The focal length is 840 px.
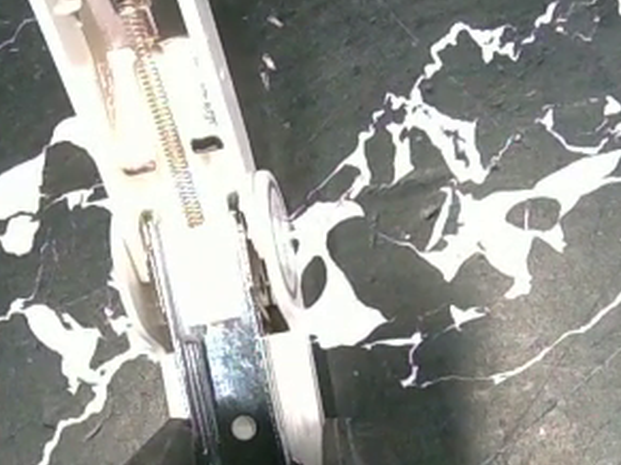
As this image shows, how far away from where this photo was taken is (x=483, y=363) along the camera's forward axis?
154mm

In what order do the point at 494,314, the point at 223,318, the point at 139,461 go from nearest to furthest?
the point at 139,461 → the point at 223,318 → the point at 494,314

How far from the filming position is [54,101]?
0.17 meters

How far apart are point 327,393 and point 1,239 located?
0.07m

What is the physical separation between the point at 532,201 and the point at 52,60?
0.320 feet

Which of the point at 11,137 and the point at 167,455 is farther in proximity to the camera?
the point at 11,137

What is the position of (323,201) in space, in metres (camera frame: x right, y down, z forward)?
(0.002, -0.005, 0.161)

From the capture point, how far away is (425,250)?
15.8 cm

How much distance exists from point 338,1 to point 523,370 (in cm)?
7.8

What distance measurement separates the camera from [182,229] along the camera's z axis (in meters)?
0.14

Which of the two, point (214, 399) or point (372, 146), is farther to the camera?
point (372, 146)

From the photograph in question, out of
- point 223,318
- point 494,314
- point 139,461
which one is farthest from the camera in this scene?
point 494,314

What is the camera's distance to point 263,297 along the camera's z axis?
0.14 m

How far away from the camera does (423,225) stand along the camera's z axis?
15.8 cm

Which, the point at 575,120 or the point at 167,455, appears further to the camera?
the point at 575,120

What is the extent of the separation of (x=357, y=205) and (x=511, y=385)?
4.4 cm

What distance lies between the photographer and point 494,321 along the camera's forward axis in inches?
6.08

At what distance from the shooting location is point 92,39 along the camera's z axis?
12.7 centimetres

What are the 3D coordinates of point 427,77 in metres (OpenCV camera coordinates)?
(0.022, -0.028, 0.162)

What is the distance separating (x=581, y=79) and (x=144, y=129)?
8.1cm

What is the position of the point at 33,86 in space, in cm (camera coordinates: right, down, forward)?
(-5.5, -2.9, 17.2)

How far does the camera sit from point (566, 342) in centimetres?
15.2

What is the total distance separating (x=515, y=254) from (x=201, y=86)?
0.07 meters
